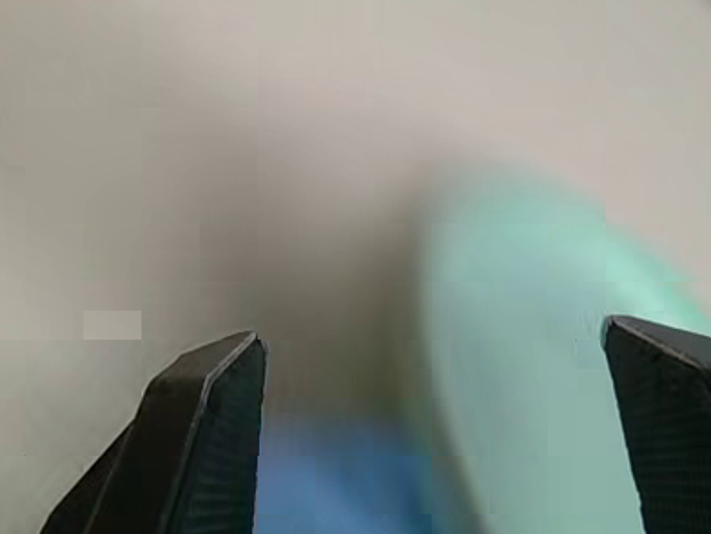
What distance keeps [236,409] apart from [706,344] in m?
0.056

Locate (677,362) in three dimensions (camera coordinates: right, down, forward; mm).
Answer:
(36, 11, 79)

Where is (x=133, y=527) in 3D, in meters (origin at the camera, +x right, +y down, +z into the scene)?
(-0.019, 0.023, 0.061)

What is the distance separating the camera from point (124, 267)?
0.179 metres

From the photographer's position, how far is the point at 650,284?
0.900ft

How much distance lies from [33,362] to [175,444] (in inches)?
4.10

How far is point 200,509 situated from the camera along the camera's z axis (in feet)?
0.221

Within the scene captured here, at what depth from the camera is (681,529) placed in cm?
7.7

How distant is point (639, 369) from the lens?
9.1 cm

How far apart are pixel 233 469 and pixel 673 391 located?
0.050 meters

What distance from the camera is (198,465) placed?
68mm

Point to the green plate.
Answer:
[555, 474]

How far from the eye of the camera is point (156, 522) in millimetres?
61

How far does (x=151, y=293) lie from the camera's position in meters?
0.179
